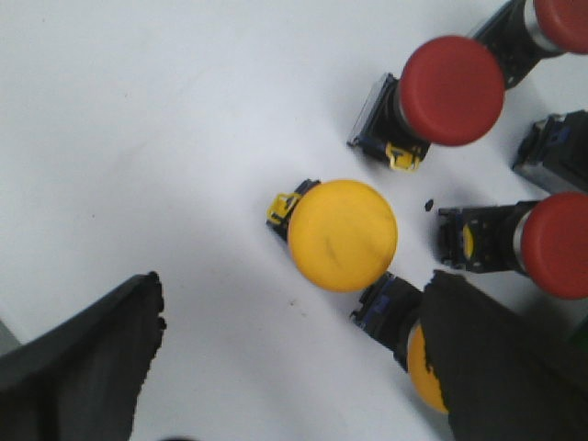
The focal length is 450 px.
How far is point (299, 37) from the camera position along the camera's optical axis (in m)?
0.23

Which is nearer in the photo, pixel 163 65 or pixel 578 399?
pixel 578 399

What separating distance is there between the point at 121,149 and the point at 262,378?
12.9 cm

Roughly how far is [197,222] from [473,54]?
5.49 inches

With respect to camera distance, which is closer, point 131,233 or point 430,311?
point 430,311

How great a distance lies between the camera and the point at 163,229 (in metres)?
0.22

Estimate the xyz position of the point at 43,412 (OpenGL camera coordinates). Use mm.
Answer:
(-36, -30, -65)

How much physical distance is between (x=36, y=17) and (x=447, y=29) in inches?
7.97

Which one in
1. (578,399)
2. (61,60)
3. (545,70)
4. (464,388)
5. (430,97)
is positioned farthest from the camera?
(545,70)

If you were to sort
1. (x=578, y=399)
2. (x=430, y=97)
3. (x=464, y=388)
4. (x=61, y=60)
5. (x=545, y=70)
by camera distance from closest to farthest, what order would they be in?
(x=578, y=399)
(x=464, y=388)
(x=430, y=97)
(x=61, y=60)
(x=545, y=70)

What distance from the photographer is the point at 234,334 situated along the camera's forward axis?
0.719 feet

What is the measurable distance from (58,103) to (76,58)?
0.075ft

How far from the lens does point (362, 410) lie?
22.7 cm

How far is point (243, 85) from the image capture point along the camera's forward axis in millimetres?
223

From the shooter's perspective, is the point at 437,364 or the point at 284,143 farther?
the point at 284,143

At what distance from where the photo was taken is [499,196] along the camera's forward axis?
0.24 m

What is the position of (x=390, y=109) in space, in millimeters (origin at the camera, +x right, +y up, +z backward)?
(40, 38, -188)

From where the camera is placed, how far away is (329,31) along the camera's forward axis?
0.754ft

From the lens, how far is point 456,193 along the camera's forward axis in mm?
237

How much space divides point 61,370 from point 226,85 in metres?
0.17

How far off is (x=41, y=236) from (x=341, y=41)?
0.563 feet

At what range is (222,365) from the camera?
8.57 inches

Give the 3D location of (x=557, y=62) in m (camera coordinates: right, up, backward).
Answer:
(0.143, 0.075, -0.247)
